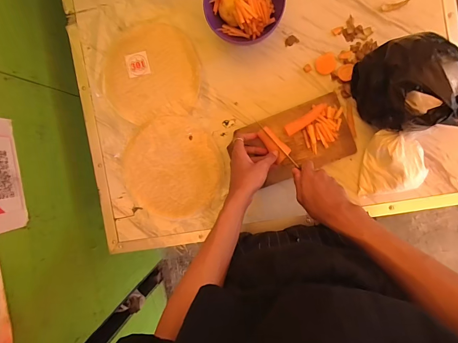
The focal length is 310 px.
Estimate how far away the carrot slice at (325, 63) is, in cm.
62.9
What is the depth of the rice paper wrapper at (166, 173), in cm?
67.8
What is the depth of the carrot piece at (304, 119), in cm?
61.3
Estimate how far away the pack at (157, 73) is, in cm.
67.4
